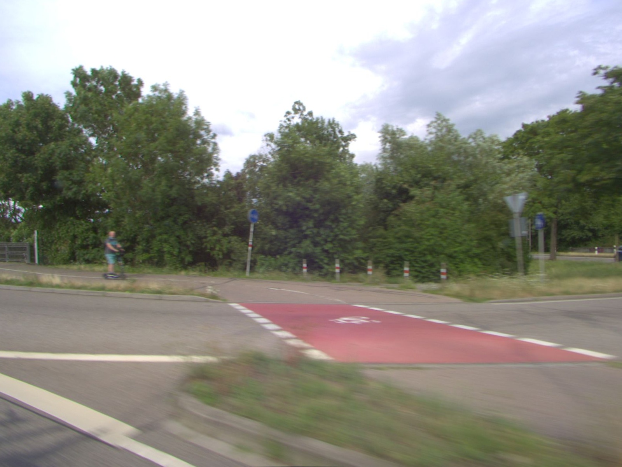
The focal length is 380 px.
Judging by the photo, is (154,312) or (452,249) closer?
(154,312)

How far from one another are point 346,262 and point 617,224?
73.6 ft

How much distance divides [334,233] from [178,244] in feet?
23.4

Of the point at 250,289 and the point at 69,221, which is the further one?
the point at 69,221

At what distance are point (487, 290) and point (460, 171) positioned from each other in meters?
14.1

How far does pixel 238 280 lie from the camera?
15.0 metres

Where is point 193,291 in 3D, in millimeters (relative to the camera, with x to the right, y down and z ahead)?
(-3615, 1714, 11624)

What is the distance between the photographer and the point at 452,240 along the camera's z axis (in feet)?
57.5

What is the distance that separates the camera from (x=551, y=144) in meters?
19.8

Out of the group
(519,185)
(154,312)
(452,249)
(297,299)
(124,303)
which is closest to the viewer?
(154,312)

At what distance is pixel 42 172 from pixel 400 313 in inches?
681

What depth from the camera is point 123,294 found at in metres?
11.5

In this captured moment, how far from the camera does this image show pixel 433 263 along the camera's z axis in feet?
57.7

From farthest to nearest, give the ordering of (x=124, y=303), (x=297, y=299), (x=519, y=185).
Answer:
1. (x=519, y=185)
2. (x=297, y=299)
3. (x=124, y=303)

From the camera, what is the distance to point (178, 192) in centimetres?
1614

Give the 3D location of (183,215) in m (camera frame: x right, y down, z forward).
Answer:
(-5.84, -0.80, 17.24)

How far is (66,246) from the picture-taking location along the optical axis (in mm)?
18684

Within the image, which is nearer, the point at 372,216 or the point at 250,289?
the point at 250,289

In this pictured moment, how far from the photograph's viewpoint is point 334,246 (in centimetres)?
1708

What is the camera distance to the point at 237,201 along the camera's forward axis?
21735mm

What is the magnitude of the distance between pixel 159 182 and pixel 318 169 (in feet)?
21.9

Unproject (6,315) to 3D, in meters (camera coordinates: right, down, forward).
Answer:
(-6.43, 1.65, 7.77)

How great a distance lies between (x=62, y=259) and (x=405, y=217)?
17.2 meters
